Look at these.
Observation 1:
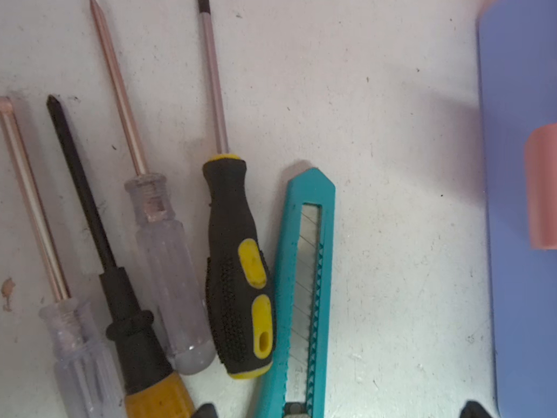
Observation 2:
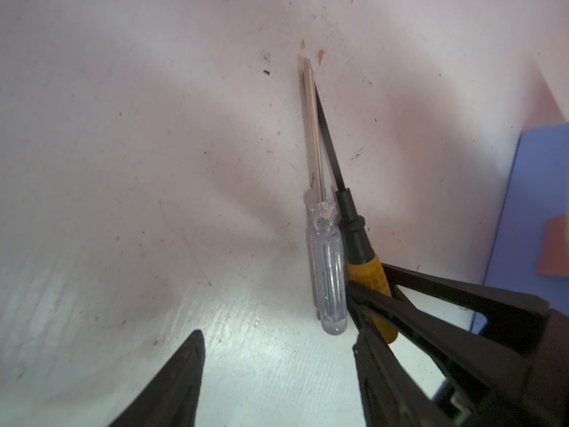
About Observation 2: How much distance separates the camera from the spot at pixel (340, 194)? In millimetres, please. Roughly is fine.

143 mm

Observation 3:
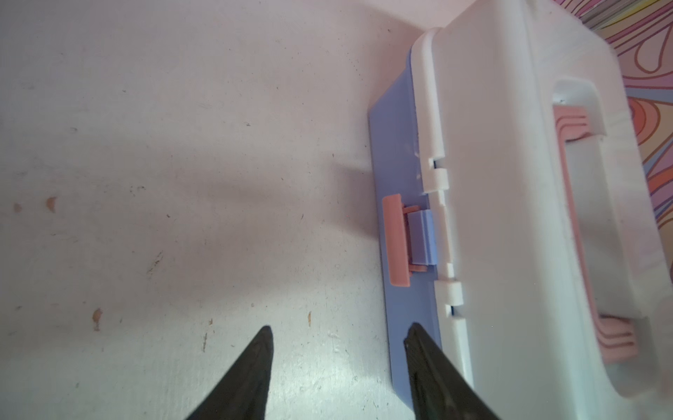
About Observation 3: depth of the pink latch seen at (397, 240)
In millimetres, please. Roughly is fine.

139 mm

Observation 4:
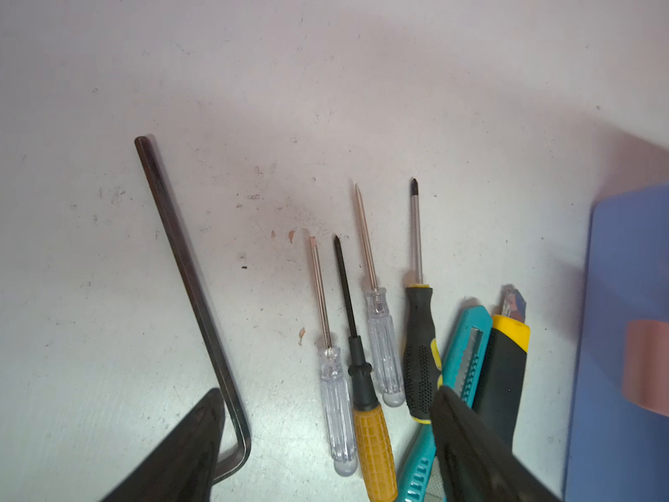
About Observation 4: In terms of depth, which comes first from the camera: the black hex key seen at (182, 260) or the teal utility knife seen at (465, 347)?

the black hex key

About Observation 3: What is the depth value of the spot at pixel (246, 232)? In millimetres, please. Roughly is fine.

167 mm

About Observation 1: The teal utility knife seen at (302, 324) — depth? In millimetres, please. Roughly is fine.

164 mm

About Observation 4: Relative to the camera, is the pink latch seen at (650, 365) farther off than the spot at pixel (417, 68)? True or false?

false

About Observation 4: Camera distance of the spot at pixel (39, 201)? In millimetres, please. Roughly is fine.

161 mm

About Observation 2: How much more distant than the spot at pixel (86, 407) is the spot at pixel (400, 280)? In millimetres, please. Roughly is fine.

58 mm

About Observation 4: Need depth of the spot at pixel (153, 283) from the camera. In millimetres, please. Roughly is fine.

172 mm

